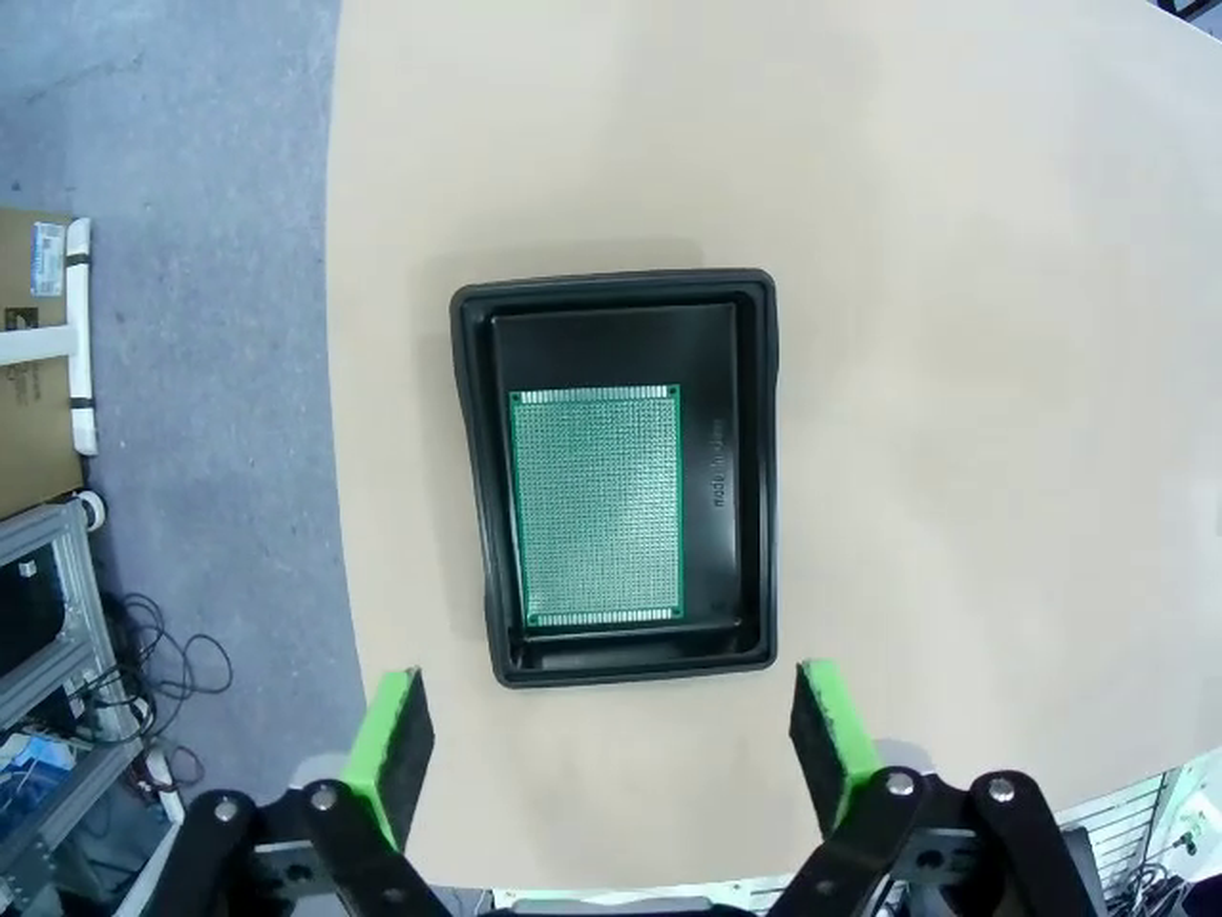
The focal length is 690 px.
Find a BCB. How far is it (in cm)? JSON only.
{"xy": [596, 505], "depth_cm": 32.8}
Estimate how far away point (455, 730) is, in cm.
35.6
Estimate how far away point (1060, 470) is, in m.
0.343
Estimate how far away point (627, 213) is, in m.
0.301
